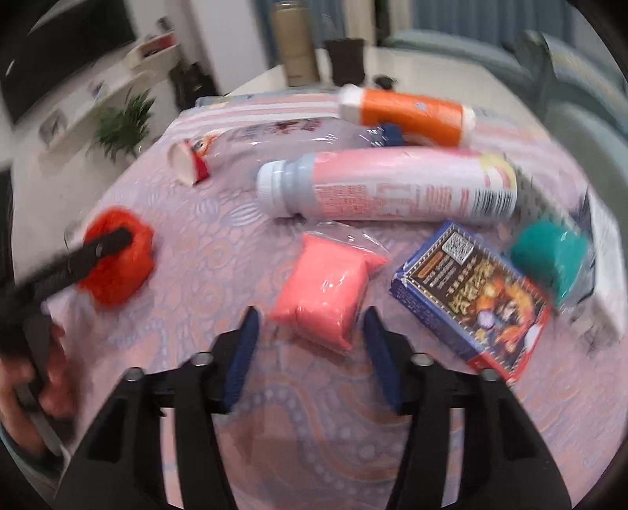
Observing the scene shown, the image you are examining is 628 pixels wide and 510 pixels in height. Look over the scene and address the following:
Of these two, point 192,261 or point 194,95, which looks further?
point 194,95

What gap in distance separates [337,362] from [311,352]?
15 mm

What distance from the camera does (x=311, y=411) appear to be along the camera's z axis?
10.1cm

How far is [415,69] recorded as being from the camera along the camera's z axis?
41.8cm

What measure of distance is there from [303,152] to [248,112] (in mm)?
244

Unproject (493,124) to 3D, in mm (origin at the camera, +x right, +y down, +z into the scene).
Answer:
(243, -177, 226)

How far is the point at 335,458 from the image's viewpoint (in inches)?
3.34

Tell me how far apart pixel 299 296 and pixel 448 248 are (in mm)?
85

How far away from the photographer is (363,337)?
0.389 ft

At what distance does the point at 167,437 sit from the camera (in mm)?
94

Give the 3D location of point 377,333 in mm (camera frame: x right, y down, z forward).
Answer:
(27, 33, 96)

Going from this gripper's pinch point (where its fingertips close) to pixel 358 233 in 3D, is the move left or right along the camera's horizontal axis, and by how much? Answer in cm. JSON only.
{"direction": "right", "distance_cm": 2.8}

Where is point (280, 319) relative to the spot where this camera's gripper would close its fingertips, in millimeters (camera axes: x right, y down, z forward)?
(-17, -5, -15)

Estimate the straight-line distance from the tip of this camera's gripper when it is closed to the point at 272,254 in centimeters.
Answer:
5.5

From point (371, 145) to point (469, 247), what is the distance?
9.6 centimetres

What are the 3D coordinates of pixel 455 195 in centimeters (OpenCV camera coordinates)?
(7.9, -3.3, 11.8)

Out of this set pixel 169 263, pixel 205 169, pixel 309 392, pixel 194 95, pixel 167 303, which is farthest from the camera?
pixel 194 95

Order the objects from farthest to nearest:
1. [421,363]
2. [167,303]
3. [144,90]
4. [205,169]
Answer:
[144,90] > [205,169] > [167,303] > [421,363]

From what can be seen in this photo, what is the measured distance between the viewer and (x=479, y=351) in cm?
8.8

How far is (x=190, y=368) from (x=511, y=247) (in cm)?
18.5

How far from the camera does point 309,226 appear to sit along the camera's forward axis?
16.6cm

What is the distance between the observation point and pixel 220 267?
0.159m

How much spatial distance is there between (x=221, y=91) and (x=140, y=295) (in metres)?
2.266

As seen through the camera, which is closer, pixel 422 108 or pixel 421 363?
pixel 421 363

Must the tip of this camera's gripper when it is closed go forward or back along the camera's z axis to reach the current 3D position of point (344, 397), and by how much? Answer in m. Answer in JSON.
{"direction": "back", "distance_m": 0.026}

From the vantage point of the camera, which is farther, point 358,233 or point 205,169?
point 205,169

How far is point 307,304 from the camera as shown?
0.356 feet
